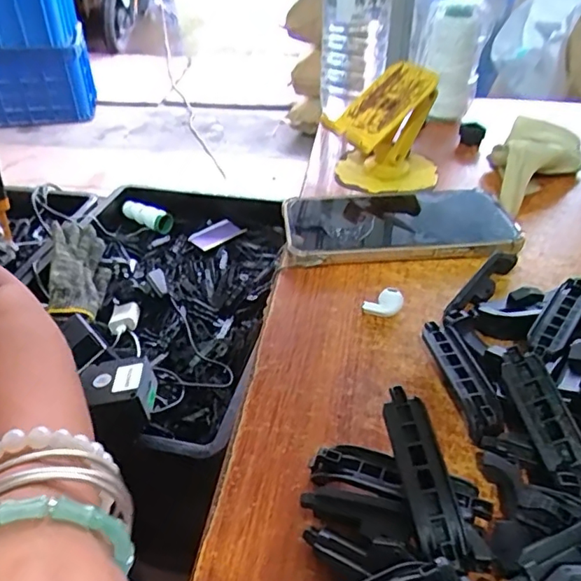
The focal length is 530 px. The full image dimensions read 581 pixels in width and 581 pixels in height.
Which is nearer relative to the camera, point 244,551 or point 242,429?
point 244,551

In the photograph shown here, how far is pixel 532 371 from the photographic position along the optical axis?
243 mm

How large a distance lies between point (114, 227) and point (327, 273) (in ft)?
2.53

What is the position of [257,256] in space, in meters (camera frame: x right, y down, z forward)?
(-0.059, -0.062, 0.972)

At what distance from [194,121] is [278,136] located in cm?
42.5

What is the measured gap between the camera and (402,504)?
21.7cm

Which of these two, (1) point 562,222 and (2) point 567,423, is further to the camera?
(1) point 562,222

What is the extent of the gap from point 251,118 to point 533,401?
224.3 cm

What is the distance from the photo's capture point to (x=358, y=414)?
0.28 metres

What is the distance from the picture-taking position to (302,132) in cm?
204.1

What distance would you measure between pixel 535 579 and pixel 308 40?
2.05m

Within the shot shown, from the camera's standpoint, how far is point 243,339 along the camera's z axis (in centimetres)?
80.3

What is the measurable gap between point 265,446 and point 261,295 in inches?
23.96

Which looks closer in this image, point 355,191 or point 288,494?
point 288,494

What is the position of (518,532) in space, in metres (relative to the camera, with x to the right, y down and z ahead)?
(0.090, 0.096, 0.212)

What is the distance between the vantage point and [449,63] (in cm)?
56.3

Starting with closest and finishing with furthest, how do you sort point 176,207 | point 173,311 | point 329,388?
1. point 329,388
2. point 173,311
3. point 176,207

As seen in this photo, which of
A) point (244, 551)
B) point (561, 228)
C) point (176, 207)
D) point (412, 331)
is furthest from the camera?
point (176, 207)

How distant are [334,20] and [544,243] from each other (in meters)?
0.31

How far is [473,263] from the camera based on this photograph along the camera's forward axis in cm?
38.6

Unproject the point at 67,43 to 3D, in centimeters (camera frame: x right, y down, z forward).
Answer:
(-89.2, -98.7, 214.0)

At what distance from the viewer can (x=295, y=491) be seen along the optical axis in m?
0.24

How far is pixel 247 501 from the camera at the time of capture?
237mm
